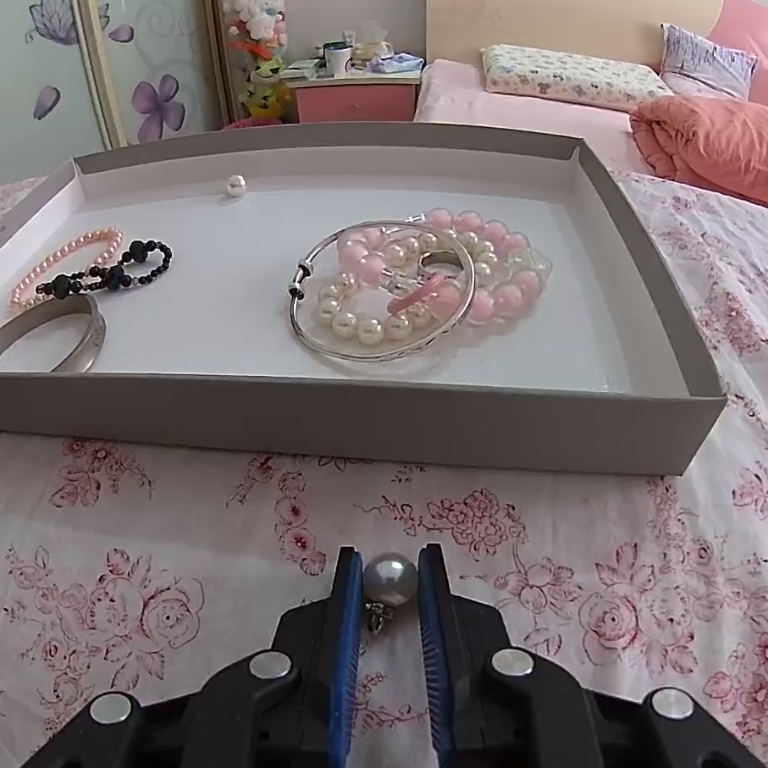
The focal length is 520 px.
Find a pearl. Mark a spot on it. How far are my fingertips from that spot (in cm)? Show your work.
Where the fingertips would meet: at (394, 578), depth ~ 12.9 cm
Pearl: at (389, 577), depth ~ 12.0 cm
Forward = object depth - fingertip depth = 12.0 - 12.9 = -0.9 cm
Right of the fingertips ~ -0.1 cm
Down from the fingertips ~ -0.3 cm
Straight-line distance = sqrt(forward**2 + right**2 + down**2) = sqrt((-0.9)**2 + (-0.1)**2 + (-0.3)**2) = 1.0 cm
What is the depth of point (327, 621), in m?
0.088
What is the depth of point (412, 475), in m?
0.148
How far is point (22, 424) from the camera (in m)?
0.153
